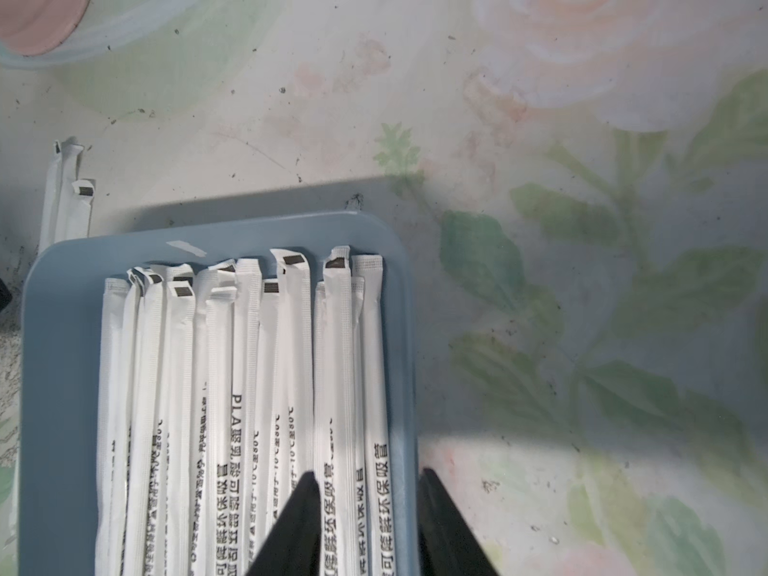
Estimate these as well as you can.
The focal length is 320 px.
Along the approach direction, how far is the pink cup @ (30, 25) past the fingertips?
around 18.8 centimeters
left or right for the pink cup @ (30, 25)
left
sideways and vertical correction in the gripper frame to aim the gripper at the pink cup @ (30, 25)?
left 20.8 centimeters and up 14.0 centimeters
